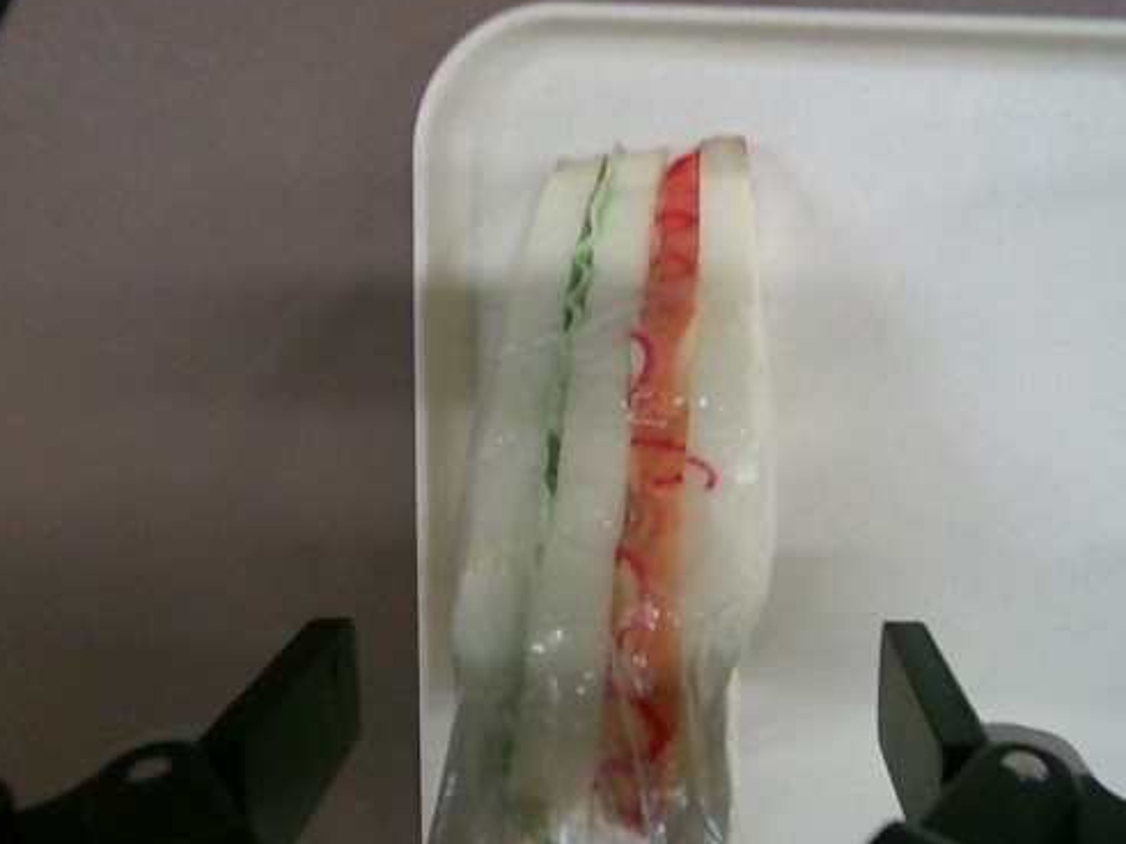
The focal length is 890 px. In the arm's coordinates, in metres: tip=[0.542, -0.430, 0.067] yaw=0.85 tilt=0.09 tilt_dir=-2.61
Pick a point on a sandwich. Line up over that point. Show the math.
Sandwich: pixel (615, 524)
Going straight down, the gripper lands at: (626, 633)
Gap right in the picture ~ -0.001 m
Gap up in the picture ~ 0.021 m
Picture right, in the arm's axes = (cos(yaw), sin(yaw)) = (cos(0.85), sin(0.85)) = (0.660, 0.751)
Picture up, in the arm's axes = (-sin(yaw), cos(yaw)) = (-0.751, 0.660)
Move = gap right * picture right + gap up * picture up = -0.001 * (0.660, 0.751) + 0.021 * (-0.751, 0.660) = (-0.016, 0.013) m
Target = tip + move = (0.542, -0.430) + (-0.016, 0.013) = (0.526, -0.417) m
Length of the move = sqrt((-0.016)**2 + 0.013**2) = 0.021 m
Lined up already (within 0.02 m)? 0.021 >= 0.02, so no
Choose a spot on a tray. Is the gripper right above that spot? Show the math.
Tray: pixel (1097, 361)
Going straight down, the gripper lands at: (626, 633)
Gap right in the picture ~ 0.105 m
Gap up in the picture ~ 0.041 m
Picture right, in the arm's axes = (cos(yaw), sin(yaw)) = (cos(0.85), sin(0.85)) = (0.660, 0.751)
Picture up, in the arm's axes = (-sin(yaw), cos(yaw)) = (-0.751, 0.660)
Move = gap right * picture right + gap up * picture up = 0.105 * (0.660, 0.751) + 0.041 * (-0.751, 0.660) = (0.039, 0.106) m
Target = tip + move = (0.542, -0.430) + (0.039, 0.106) = (0.581, -0.324) m
Length of the move = sqrt(0.039**2 + 0.106**2) = 0.113 m
Lined up (within 0.02 m)? 0.113 >= 0.02, so no
